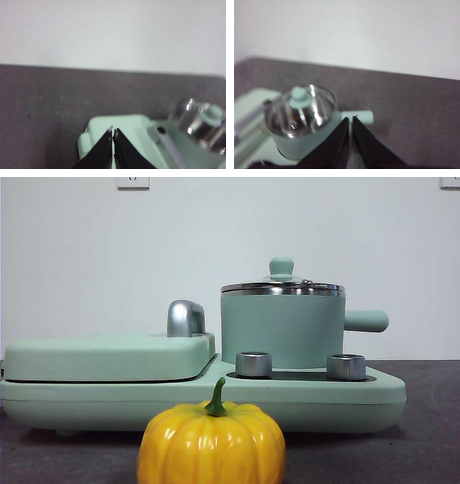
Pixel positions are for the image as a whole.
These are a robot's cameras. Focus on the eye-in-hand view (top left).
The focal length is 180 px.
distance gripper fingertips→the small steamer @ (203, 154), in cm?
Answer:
My estimate: 31.1 centimeters.
